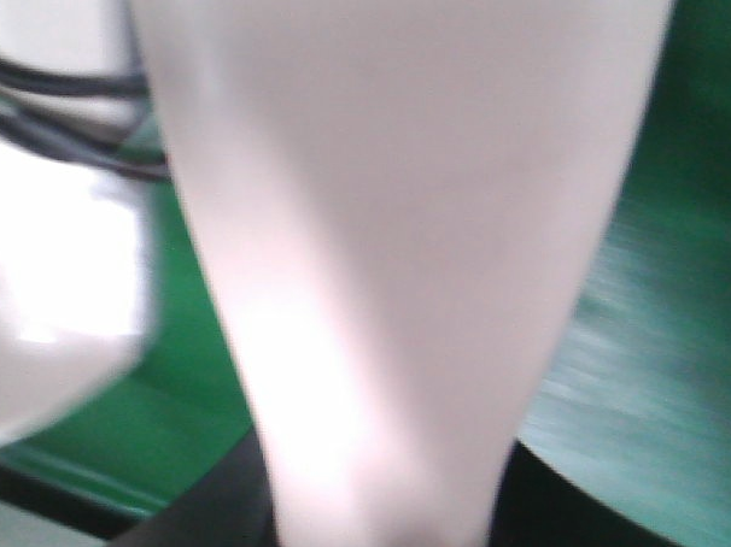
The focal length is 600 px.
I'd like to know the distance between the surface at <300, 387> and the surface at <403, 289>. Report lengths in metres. About 0.018 m
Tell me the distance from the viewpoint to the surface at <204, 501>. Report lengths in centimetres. About 7.8 cm
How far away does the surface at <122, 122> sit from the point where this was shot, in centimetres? About 16.3 cm
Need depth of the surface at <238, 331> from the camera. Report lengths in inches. About 3.1 in
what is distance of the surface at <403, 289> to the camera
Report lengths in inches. About 2.6 in
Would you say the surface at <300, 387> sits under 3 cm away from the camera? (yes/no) No
